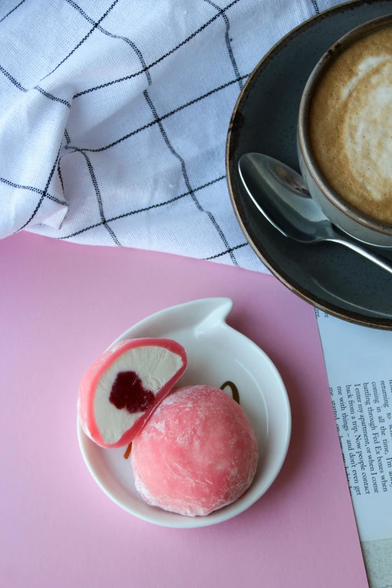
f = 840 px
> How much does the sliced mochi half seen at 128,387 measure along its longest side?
4.7 centimeters
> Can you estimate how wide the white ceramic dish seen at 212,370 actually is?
7.9 centimeters
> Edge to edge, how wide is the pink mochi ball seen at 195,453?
4.7 centimeters
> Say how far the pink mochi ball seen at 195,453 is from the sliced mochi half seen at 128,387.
3.6 centimeters
